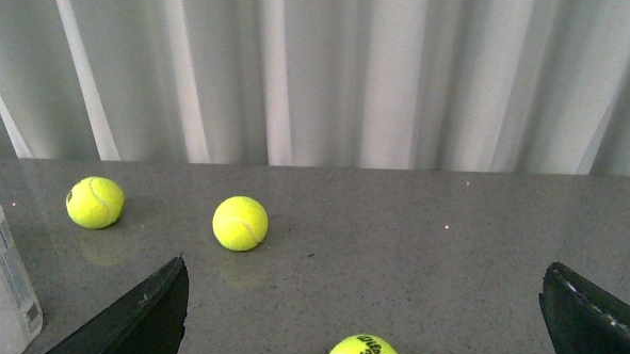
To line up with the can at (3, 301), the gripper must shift left.
